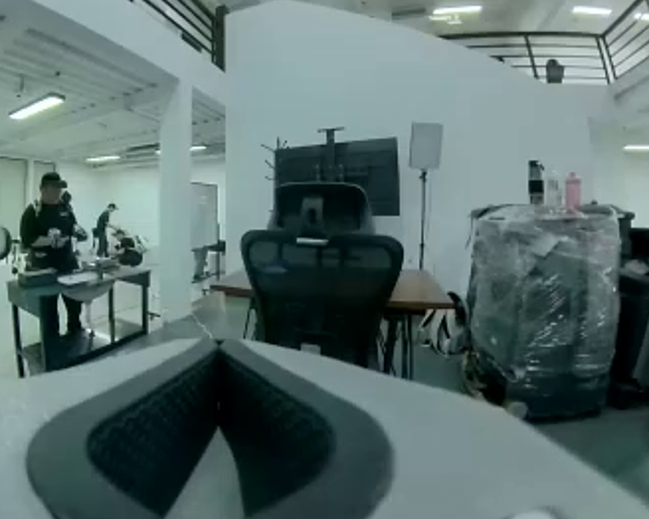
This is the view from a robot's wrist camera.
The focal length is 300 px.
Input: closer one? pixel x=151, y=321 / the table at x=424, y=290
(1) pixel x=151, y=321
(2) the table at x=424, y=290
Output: (2) the table at x=424, y=290
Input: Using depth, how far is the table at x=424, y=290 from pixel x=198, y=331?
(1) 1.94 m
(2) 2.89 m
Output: (1) 1.94 m
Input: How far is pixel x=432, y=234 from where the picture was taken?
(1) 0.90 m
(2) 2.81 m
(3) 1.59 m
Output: (2) 2.81 m
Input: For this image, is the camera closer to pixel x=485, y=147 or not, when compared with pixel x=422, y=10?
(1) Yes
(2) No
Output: (1) Yes
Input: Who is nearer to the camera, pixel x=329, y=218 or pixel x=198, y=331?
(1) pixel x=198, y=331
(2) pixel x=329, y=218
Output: (2) pixel x=329, y=218
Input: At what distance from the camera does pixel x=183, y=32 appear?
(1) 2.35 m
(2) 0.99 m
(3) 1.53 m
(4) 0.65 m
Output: (1) 2.35 m
